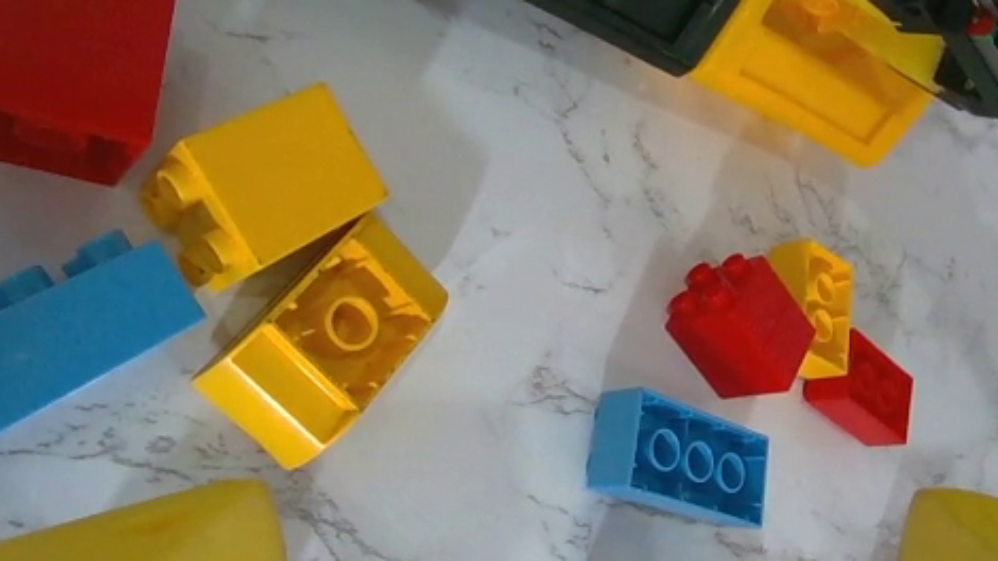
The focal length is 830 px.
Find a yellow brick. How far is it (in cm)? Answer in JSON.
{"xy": [253, 188], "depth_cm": 18.1}
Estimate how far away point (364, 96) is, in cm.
24.0
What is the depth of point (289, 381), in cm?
19.0
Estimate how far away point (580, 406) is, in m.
0.269
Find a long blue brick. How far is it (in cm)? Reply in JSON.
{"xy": [49, 336], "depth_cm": 15.1}
